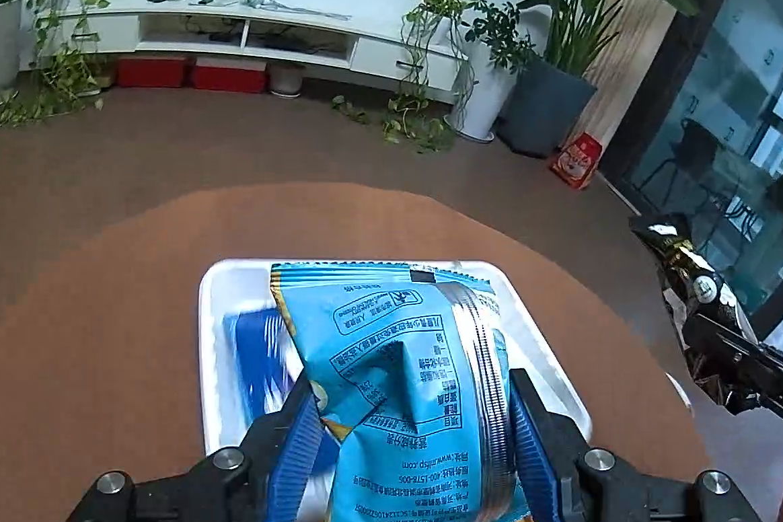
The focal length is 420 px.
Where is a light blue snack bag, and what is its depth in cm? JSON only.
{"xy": [401, 350], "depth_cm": 9.9}
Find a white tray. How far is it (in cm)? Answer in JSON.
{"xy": [233, 286], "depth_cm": 29.0}
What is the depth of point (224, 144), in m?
1.457
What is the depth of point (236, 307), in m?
0.282
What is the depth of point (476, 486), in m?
0.095
